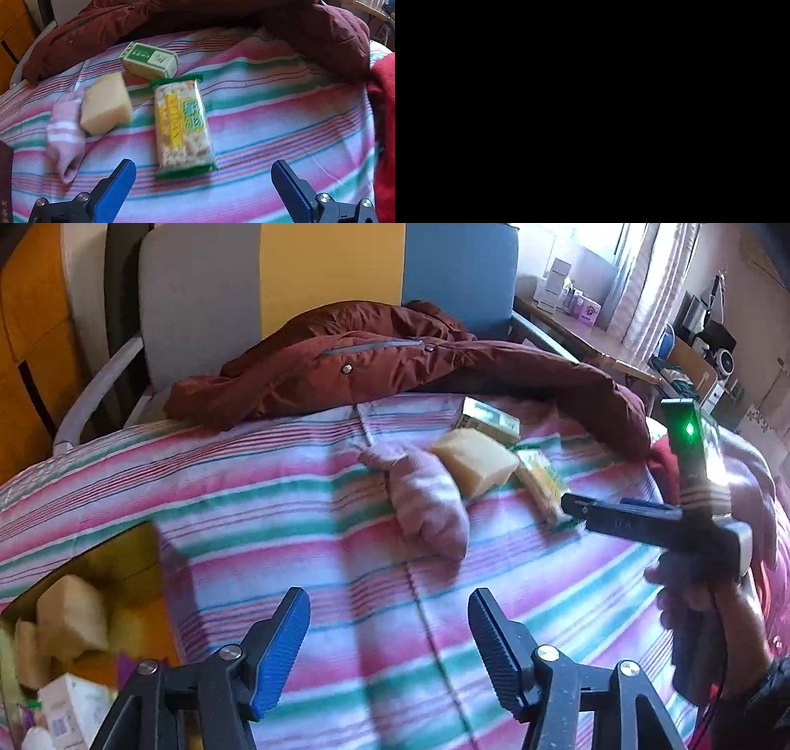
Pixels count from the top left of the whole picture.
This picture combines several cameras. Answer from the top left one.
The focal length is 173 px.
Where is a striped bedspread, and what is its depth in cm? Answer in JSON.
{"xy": [260, 139], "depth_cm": 16.4}
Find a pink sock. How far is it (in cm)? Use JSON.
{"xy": [65, 136], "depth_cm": 13.8}
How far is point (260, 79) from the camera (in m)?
0.201
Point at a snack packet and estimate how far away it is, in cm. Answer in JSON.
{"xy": [183, 128], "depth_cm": 15.5}
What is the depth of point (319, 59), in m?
0.196
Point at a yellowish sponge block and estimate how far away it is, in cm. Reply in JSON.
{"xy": [106, 108], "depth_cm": 14.6}
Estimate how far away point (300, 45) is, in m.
0.211
